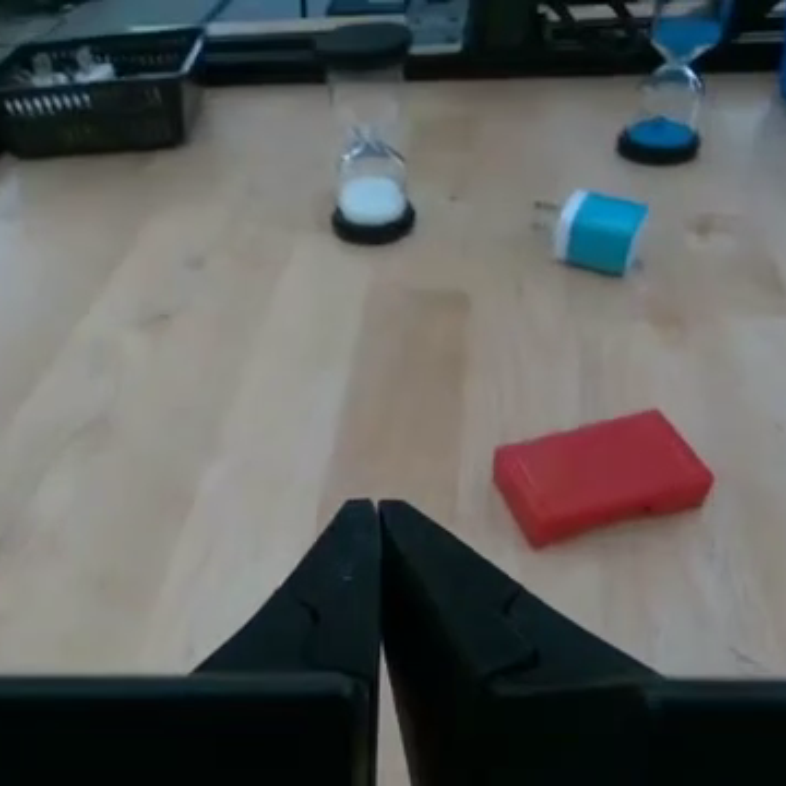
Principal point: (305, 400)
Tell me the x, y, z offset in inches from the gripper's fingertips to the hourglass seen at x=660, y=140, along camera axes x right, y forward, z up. (7.7, 11.7, 6.7)
